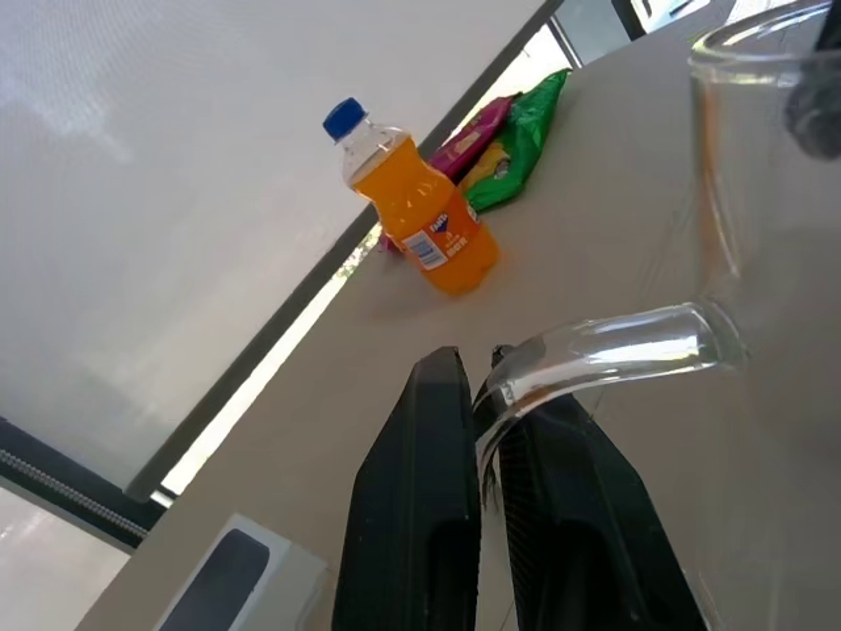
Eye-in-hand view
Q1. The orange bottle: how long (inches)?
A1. approx. 6.2 inches

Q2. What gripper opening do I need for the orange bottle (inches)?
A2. approx. 2.0 inches

